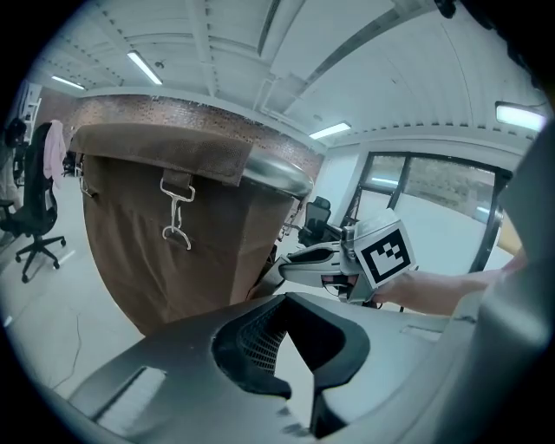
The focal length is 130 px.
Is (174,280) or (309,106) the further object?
(309,106)

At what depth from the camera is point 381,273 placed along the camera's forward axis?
4.89 inches

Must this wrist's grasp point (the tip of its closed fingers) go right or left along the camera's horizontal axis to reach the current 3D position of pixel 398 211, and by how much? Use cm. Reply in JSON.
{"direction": "right", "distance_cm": 215.2}

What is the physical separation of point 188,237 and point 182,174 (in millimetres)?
54

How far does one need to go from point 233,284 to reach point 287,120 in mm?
3663

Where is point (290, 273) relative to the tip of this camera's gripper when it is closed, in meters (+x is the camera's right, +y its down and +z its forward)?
(0.007, 0.025, 0.083)

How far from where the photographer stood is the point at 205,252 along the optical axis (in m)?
0.11

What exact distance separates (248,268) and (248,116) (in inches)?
150.41

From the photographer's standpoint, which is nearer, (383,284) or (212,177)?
(212,177)

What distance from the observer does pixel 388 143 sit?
1943 mm

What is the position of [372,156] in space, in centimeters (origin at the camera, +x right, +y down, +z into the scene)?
(212.7, -153.5, 245.8)

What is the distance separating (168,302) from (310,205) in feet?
6.97

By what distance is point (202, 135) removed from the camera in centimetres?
6.5

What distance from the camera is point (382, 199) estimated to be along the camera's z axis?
2220 mm

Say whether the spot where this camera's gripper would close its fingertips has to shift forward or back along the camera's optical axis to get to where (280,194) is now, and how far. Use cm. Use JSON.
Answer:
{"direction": "forward", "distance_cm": 2.1}

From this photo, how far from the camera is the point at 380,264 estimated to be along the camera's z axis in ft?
0.41

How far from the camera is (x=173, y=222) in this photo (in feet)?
0.28

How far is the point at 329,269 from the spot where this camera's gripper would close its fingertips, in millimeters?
77

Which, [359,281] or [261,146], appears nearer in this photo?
[359,281]

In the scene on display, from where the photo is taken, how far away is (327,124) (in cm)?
257.8

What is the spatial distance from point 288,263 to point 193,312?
0.539 ft

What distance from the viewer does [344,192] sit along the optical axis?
2773 millimetres

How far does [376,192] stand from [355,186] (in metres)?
0.52

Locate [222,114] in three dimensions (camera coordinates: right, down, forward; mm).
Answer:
(-1455, -2754, 2575)

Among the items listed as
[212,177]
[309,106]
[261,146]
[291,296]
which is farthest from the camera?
[261,146]

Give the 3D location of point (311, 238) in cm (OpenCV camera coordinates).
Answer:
(49.8, 23.9, 202.0)

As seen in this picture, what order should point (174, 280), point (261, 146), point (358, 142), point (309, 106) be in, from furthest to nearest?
1. point (261, 146)
2. point (358, 142)
3. point (309, 106)
4. point (174, 280)
